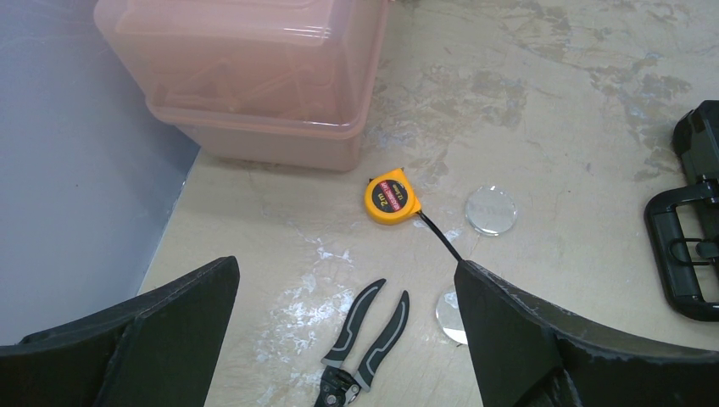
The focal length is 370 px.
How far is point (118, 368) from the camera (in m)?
0.07
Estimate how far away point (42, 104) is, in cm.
30.4
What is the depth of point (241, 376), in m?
0.37
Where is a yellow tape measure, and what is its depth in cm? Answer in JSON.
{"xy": [392, 203], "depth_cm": 41.1}
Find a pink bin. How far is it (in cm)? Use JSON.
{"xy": [253, 69], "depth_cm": 28.9}
